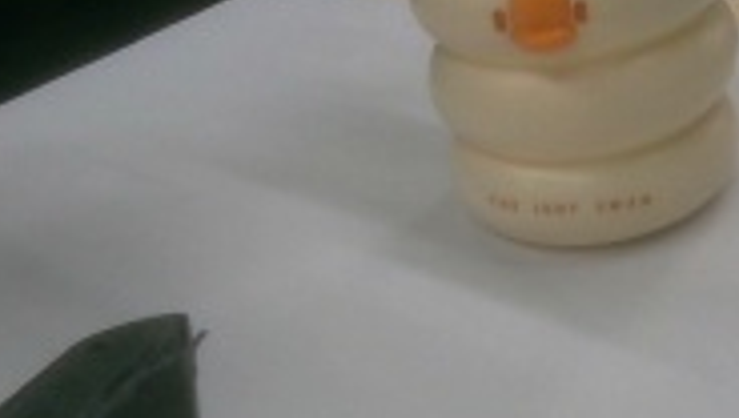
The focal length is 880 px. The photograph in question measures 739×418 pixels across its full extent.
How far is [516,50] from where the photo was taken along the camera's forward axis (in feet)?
0.82

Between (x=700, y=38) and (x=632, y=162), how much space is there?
0.04 metres

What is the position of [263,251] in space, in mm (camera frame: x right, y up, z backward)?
(-40, -17, -342)

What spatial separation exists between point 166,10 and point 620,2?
557mm

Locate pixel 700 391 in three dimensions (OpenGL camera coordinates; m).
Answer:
(0.088, -0.048, -0.221)

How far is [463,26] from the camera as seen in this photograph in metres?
0.26

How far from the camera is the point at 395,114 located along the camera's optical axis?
42.1cm

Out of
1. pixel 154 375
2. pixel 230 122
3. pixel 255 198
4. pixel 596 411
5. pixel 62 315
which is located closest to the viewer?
pixel 154 375

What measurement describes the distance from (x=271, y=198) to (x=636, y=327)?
0.18 meters

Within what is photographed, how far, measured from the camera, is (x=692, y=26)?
0.26 meters

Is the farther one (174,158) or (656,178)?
(174,158)

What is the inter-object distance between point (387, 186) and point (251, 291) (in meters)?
0.08

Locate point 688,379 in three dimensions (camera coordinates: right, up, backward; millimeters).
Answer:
(86, -46, -226)

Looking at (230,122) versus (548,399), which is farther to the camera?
(230,122)

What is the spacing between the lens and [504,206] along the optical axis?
28.7 cm

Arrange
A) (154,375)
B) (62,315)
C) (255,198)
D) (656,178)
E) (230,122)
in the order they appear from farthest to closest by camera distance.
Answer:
(230,122) → (255,198) → (62,315) → (656,178) → (154,375)

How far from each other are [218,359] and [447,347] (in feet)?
0.25

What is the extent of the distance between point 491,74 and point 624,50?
40 millimetres

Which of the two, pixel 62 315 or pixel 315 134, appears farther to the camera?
pixel 315 134

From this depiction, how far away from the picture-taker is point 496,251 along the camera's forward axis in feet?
0.99

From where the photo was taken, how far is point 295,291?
12.32 inches

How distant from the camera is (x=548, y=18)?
0.24 metres

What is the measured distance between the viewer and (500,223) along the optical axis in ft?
0.96
